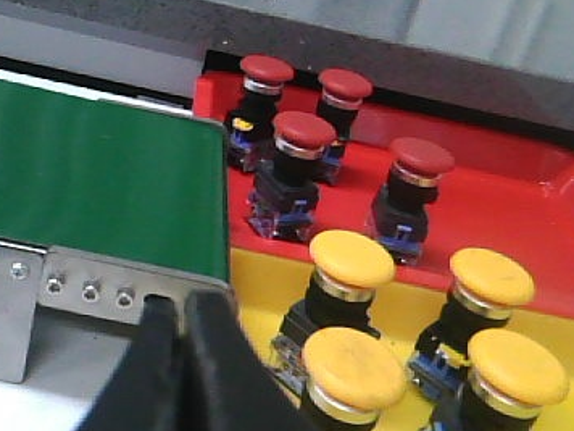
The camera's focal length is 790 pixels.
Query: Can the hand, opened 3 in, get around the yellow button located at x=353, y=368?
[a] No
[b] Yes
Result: [b]
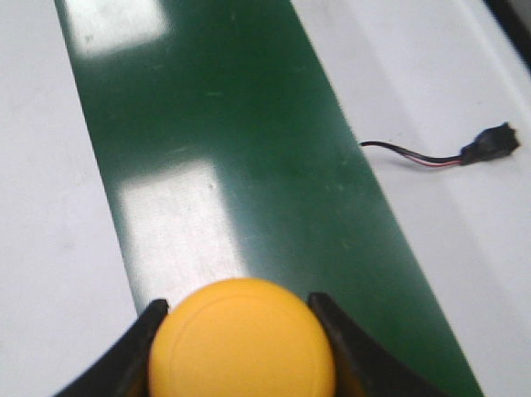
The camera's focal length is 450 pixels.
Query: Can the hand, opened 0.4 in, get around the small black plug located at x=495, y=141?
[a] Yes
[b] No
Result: [b]
